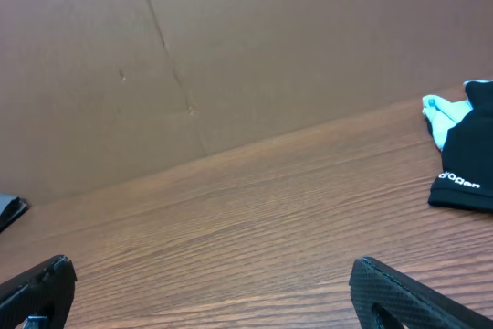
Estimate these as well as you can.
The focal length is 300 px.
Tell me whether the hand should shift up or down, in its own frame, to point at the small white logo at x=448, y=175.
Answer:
You'd move down.
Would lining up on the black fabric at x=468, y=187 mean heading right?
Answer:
Yes.
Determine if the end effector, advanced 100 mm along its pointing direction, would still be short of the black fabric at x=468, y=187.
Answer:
Yes.
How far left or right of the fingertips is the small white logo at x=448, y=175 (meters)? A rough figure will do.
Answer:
About 0.25 m right, I think.
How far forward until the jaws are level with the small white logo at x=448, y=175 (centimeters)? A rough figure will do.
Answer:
21 cm ahead.
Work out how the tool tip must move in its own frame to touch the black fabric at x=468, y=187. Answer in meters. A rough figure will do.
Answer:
Go 0.26 m right, 0.08 m down and 0.19 m forward.
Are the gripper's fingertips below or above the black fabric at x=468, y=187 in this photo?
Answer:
In the photo, the gripper's fingertips are below the black fabric at x=468, y=187.
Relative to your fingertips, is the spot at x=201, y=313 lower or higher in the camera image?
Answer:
In the camera image, the spot at x=201, y=313 appears lower than the fingertips.
